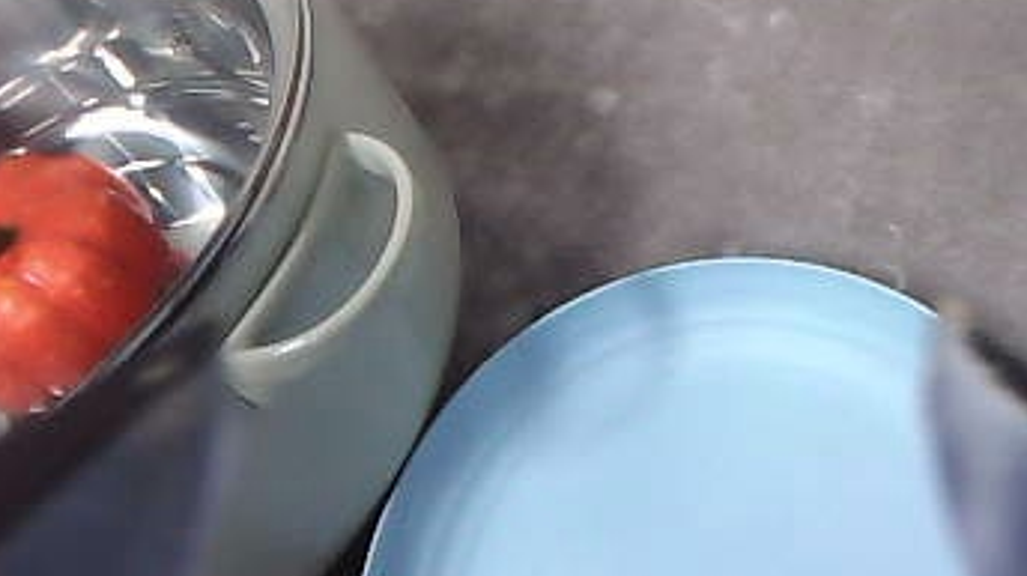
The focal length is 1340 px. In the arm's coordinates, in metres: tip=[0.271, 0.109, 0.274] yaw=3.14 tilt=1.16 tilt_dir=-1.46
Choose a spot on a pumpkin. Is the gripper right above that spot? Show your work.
Pumpkin: at (40, 261)
Where the gripper would land: below the picture
Error right in the picture ≈ -0.195 m
Error up in the picture ≈ 0.160 m
Picture right, in the arm's axes = (cos(yaw), sin(yaw)) = (cos(3.14), sin(3.14)) = (-1.000, 0.002)
Picture up, in the arm's axes = (-sin(yaw), cos(yaw)) = (-0.002, -1.000)
Move = error right × picture right + error up × picture up = -0.195 × (-1.000, 0.002) + 0.160 × (-0.002, -1.000) = (0.195, -0.160) m
Target = tip + move = (0.271, 0.109) + (0.195, -0.160) = (0.466, -0.051) m
Distance to move = √(0.195² + (-0.160)²) = 0.252 m
Lined up (within 0.02 m)? 0.252 ≥ 0.02, so no
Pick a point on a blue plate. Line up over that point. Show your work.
Blue plate: at (670, 514)
Where the gripper would land: below the picture
Error right in the picture ≈ -0.034 m
Error up in the picture ≈ 0.113 m
Picture right, in the arm's axes = (cos(yaw), sin(yaw)) = (cos(3.14), sin(3.14)) = (-1.000, 0.002)
Picture up, in the arm's axes = (-sin(yaw), cos(yaw)) = (-0.002, -1.000)
Move = error right × picture right + error up × picture up = -0.034 × (-1.000, 0.002) + 0.113 × (-0.002, -1.000) = (0.034, -0.113) m
Target = tip + move = (0.271, 0.109) + (0.034, -0.113) = (0.305, -0.004) m
Distance to move = √(0.034² + (-0.113)²) = 0.118 m
Lined up already (within 0.02 m)? 0.118 ≥ 0.02, so no
